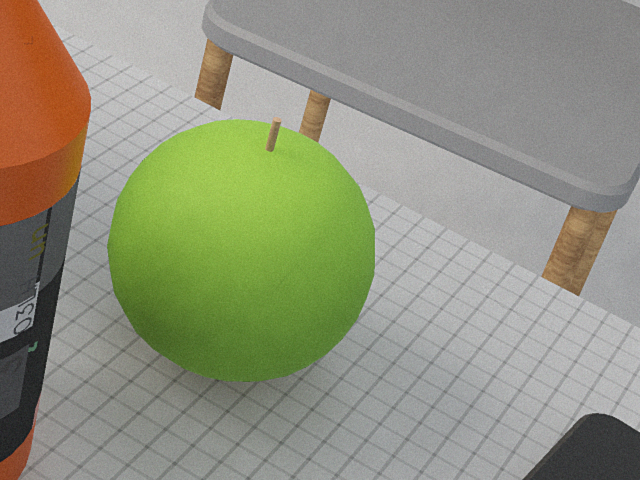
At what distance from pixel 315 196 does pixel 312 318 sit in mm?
34

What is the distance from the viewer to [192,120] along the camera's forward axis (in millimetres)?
553

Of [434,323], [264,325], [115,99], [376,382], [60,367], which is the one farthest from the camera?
[115,99]

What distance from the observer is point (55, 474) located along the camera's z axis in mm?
394

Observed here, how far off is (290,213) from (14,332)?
89 mm

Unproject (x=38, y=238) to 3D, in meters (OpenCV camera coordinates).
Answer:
(-0.064, 0.000, 0.331)

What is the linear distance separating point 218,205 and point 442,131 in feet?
3.07

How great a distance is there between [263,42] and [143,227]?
0.97 meters

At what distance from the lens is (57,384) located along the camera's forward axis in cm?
42.2

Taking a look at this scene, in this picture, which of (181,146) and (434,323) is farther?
(434,323)

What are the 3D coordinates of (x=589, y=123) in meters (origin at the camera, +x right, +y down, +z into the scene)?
(0.255, -0.110, 1.376)

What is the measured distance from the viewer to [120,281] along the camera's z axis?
1.360ft

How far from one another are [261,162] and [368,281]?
0.05 m

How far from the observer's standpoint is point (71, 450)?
40.3 centimetres

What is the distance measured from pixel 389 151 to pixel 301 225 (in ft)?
5.74

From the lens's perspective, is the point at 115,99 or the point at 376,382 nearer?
the point at 376,382

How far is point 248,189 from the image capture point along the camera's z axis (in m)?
0.40

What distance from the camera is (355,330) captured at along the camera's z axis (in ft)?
1.56

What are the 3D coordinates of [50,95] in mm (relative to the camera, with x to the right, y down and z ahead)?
(-59, -32, 319)

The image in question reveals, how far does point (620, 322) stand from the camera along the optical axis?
1.692 ft

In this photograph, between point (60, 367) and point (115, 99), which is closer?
point (60, 367)

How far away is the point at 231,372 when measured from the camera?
1.361ft

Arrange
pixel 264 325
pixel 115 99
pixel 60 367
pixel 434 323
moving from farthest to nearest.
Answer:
1. pixel 115 99
2. pixel 434 323
3. pixel 60 367
4. pixel 264 325
